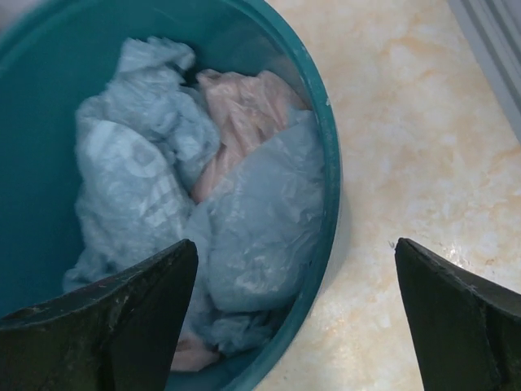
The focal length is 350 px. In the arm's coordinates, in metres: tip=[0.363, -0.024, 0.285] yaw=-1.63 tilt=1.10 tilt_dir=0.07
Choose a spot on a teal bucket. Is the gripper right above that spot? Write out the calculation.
Teal bucket: at (47, 64)
Going straight down, the gripper lands at: (358, 264)
Gap right in the picture ≈ -0.172 m
Gap up in the picture ≈ 0.120 m
Picture right, in the arm's axes = (cos(yaw), sin(yaw)) = (cos(-1.63), sin(-1.63)) = (-0.059, -0.998)
Picture up, in the arm's axes = (-sin(yaw), cos(yaw)) = (0.998, -0.059)
Move = gap right × picture right + gap up × picture up = -0.172 × (-0.059, -0.998) + 0.120 × (0.998, -0.059) = (0.130, 0.165) m
Goal = tip + move = (0.363, -0.024) + (0.130, 0.165) = (0.493, 0.141) m
Distance to move = √(0.130² + 0.165²) = 0.210 m
Lined up (within 0.02 m)? 0.210 ≥ 0.02, so no
